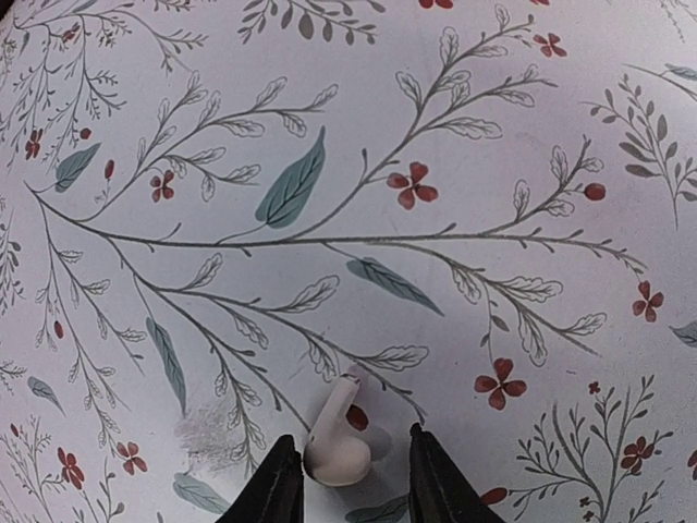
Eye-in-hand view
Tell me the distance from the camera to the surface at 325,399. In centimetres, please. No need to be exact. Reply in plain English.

The image puts the surface at 325,399 at a depth of 10 centimetres.

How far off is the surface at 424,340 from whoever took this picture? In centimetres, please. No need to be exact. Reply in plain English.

The depth at the surface at 424,340 is 10 centimetres.

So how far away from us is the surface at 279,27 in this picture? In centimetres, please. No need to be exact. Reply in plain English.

The depth of the surface at 279,27 is 12 centimetres.

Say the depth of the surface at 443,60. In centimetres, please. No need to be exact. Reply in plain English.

The depth at the surface at 443,60 is 11 centimetres.

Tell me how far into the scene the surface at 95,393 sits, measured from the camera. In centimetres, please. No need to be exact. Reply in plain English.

Measured from the camera, the surface at 95,393 is 12 centimetres away.

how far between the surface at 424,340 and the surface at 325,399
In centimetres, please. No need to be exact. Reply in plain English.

Between the surface at 424,340 and the surface at 325,399, the distance is 3 centimetres.

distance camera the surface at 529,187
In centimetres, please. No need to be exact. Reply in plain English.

The distance between the lens and the surface at 529,187 is 10 centimetres.

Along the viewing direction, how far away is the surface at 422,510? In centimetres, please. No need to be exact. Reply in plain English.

The z-distance from the camera to the surface at 422,510 is 8 centimetres.

